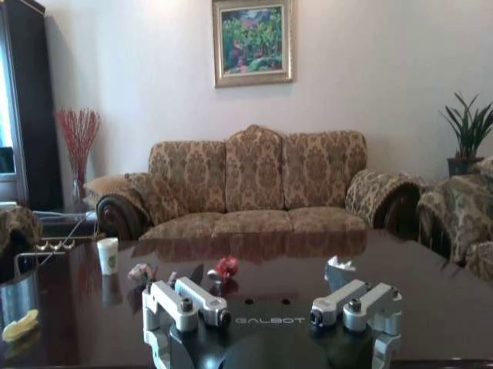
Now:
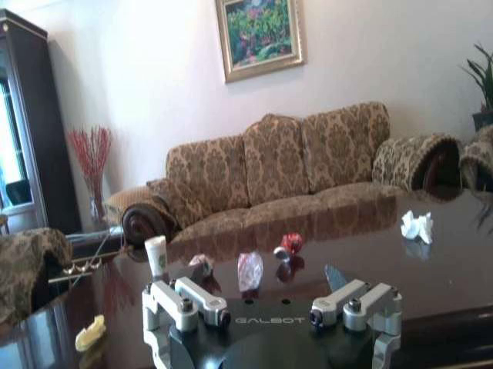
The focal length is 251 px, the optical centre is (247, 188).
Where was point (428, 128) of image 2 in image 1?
[404, 165]
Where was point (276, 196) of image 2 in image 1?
[251, 206]
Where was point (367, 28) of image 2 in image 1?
[356, 57]
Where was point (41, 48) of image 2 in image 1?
[38, 22]
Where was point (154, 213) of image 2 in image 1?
[128, 206]
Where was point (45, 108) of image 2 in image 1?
[35, 83]
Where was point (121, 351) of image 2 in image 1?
[42, 346]
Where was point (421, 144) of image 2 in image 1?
[386, 183]
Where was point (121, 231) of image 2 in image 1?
[95, 217]
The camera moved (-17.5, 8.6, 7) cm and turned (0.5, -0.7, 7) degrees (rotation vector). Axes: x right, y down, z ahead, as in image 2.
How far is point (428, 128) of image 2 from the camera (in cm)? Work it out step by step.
Match in image 1: (404, 165)
Lens distortion: small, but non-square pixels can throw off triangulation
Depth by eye ≈ 239.9 cm
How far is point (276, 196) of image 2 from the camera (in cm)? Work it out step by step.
Match in image 1: (251, 206)
Lens distortion: small
Corrected for the turn = (251, 206) rotated by (-0.5, 0.7, -7) degrees = (256, 207)
Parallax in x = 256 - 276 = -20 px
Pixels from centre = 256 - 247 = 9 px
Depth = (focal length × move right - pixels from centre × move ahead) / parallax = (251 × (-17.5) - 9 × 7) / (-20) = (-4392.5 - 63) / (-20) = -4455.5 / (-20) = 222.8 cm
